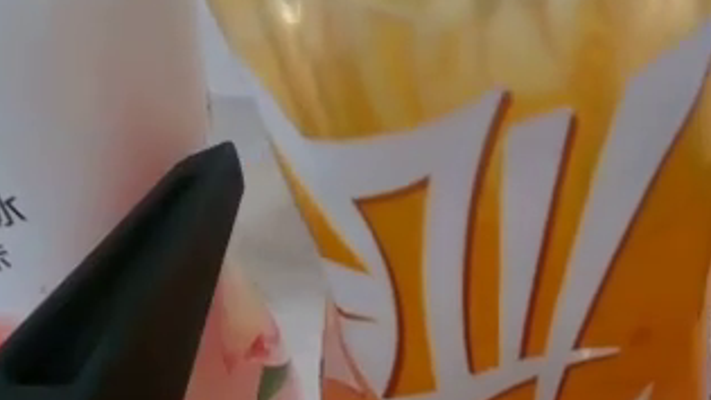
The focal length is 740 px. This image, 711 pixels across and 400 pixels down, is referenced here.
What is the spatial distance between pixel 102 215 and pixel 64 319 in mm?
31

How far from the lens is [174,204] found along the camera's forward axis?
0.374 ft

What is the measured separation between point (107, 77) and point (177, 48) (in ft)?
0.048

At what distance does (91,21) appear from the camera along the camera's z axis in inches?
4.25

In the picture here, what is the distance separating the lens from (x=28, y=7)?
101 mm

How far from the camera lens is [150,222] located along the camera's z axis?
0.109 meters

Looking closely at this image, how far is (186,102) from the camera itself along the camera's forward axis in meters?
0.127

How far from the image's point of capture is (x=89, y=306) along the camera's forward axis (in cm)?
9.3

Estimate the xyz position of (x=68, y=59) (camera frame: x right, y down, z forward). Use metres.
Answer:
(-0.038, -0.019, 0.107)

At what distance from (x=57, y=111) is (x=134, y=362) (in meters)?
0.039

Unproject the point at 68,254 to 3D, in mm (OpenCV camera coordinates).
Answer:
(-41, 8, 118)

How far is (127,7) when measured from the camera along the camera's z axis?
0.112m

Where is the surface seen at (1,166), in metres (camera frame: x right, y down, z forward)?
(-0.046, -0.004, 0.107)

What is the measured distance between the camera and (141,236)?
0.105 meters

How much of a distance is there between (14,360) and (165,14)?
0.057 m

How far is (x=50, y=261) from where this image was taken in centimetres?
11.7
